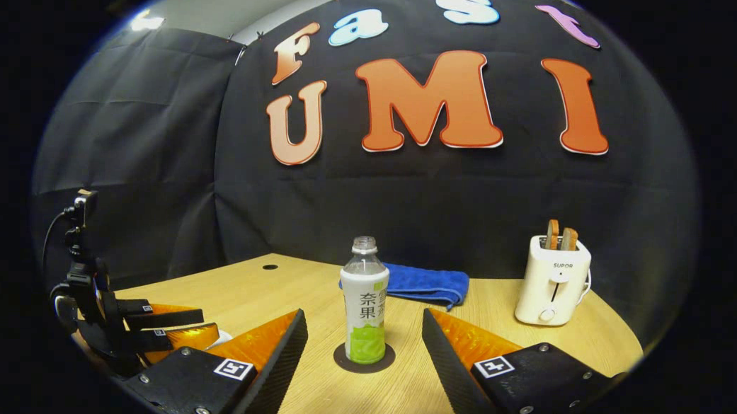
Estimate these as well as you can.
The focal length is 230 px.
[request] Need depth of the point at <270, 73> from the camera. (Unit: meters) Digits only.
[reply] 0.730
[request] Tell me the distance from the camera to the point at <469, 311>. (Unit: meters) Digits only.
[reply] 0.365
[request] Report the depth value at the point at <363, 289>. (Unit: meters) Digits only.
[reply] 0.219
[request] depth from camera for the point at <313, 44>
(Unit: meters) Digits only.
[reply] 0.631
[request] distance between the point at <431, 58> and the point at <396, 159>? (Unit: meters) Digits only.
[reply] 0.346
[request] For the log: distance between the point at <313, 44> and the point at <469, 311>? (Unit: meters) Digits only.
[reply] 1.039
